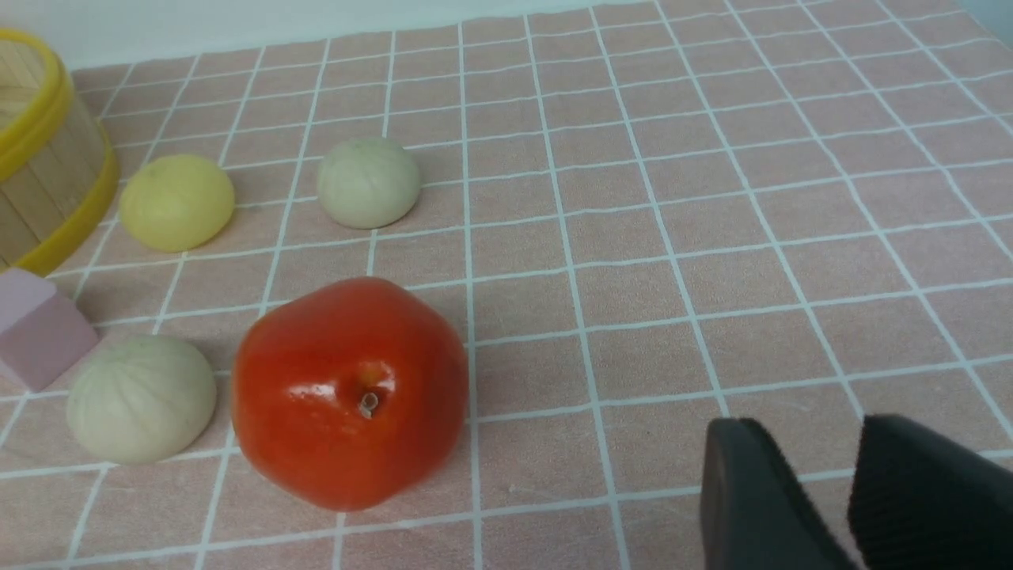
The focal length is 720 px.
need width of the red fruit
In cm, please. A rough figure will do.
8 centimetres.
